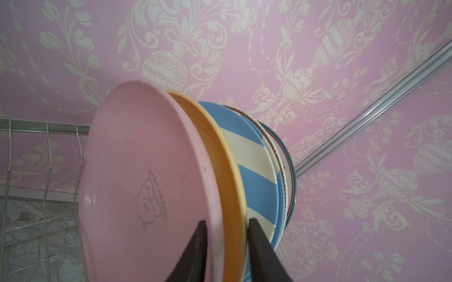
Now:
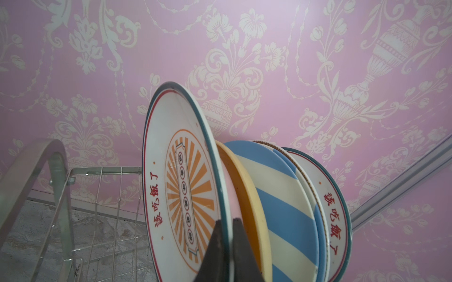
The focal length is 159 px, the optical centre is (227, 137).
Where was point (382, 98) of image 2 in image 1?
[318, 86]
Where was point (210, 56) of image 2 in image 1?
out of view
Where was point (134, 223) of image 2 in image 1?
[40, 202]
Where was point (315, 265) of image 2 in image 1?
[273, 224]
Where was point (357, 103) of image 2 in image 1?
[301, 87]
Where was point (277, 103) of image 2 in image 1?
[237, 72]
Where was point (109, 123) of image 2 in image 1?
out of view
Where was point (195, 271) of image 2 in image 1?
[150, 249]
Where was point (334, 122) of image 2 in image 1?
[281, 101]
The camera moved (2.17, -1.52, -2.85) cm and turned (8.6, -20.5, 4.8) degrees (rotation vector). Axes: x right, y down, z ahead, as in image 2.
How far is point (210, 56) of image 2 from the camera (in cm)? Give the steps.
Same point in image 1: out of view, so can't triangulate
Depth by eye ≈ 31.7 cm
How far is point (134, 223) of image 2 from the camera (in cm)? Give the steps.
Same point in image 1: (40, 202)
Lens distortion: small, but non-square pixels can throw off triangulation
Depth by eye ≈ 49.4 cm
